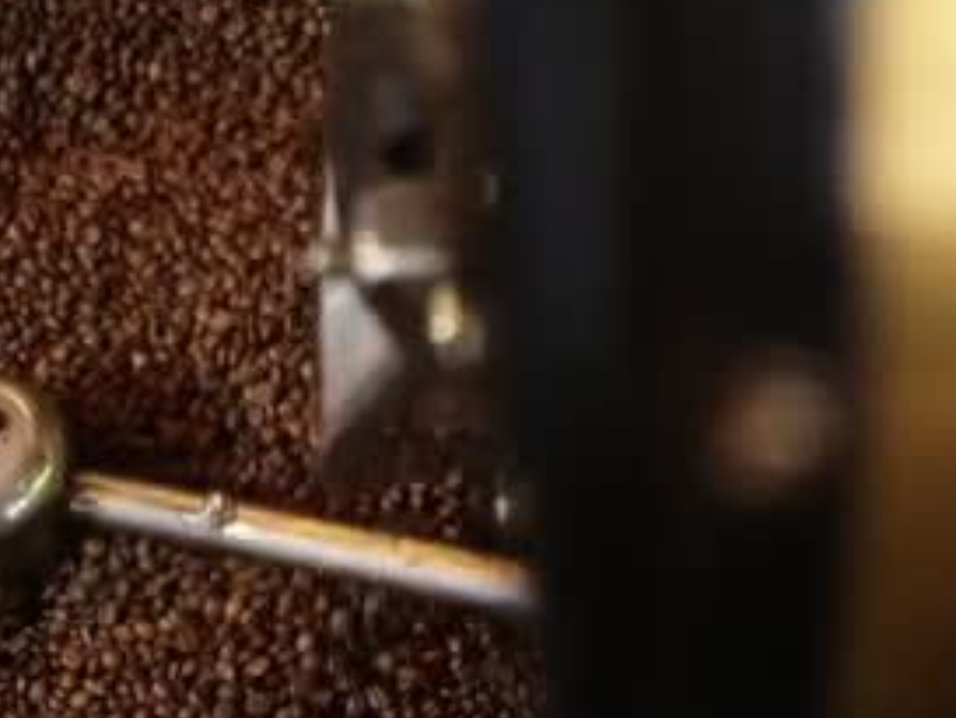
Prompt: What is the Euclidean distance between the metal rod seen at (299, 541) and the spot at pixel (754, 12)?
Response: 0.47 m

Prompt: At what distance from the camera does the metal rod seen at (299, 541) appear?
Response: 1.27 m

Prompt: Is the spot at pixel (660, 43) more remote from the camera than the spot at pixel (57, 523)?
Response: No

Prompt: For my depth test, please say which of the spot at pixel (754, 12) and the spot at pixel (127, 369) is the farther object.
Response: The spot at pixel (127, 369)

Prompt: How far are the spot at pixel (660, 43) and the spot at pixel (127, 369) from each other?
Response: 0.54 m

